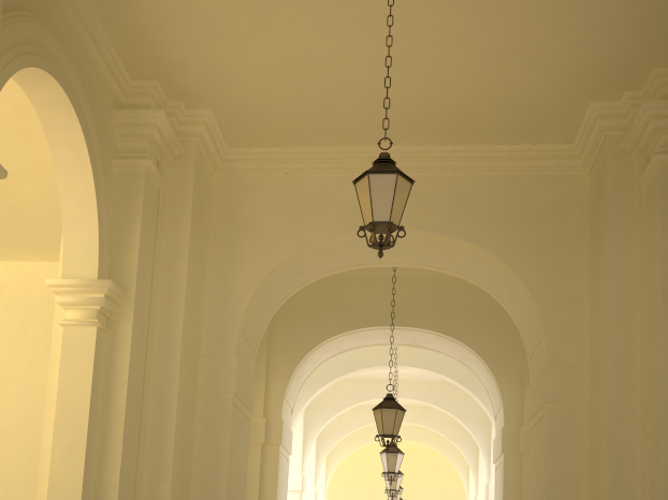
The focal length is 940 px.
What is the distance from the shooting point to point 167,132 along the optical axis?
10394 mm

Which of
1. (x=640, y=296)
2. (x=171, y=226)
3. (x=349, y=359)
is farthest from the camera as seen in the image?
(x=349, y=359)

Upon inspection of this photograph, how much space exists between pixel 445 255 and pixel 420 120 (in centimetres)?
191

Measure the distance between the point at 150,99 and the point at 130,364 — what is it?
2904mm

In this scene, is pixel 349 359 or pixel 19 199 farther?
pixel 349 359

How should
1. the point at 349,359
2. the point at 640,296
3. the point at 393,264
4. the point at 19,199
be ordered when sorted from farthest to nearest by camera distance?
the point at 349,359 > the point at 19,199 > the point at 393,264 > the point at 640,296

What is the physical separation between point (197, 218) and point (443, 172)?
118 inches

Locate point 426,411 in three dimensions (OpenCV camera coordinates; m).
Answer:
(2.80, 4.82, 28.13)

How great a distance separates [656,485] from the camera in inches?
350

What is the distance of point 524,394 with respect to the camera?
15182mm

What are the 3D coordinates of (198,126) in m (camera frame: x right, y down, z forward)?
(-1.55, -1.39, 10.95)

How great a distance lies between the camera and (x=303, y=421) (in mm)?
24258

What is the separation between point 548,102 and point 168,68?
159 inches

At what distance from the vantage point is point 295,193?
38.7ft

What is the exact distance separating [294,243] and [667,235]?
4.23 meters

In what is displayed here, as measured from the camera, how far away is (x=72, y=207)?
931cm

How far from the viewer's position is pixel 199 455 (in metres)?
10.8

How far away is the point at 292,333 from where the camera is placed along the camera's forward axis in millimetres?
15877

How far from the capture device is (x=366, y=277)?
16.1 m

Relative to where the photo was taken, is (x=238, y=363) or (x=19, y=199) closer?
(x=238, y=363)

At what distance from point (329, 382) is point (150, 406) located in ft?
36.3

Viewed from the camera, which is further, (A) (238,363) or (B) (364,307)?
(B) (364,307)

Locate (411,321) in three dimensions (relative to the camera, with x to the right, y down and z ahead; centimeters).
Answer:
(129, 119, 1580)
